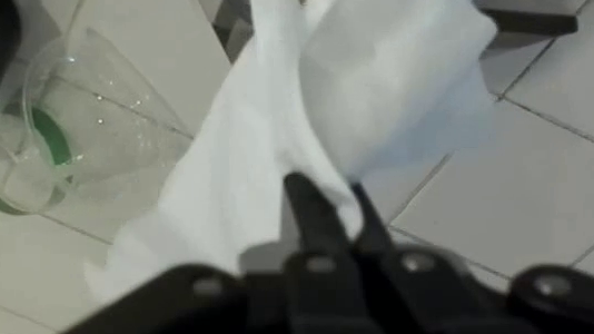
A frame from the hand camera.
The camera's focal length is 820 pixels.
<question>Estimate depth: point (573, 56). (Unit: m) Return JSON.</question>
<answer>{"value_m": 0.439}</answer>
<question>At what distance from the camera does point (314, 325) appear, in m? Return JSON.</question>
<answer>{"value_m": 0.106}</answer>
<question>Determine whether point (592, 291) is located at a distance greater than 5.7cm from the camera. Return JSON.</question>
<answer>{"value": true}</answer>
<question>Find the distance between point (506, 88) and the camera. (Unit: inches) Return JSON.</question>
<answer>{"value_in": 17.9}</answer>
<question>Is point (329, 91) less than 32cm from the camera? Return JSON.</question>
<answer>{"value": true}</answer>
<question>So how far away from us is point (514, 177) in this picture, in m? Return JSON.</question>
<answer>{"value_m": 0.492}</answer>
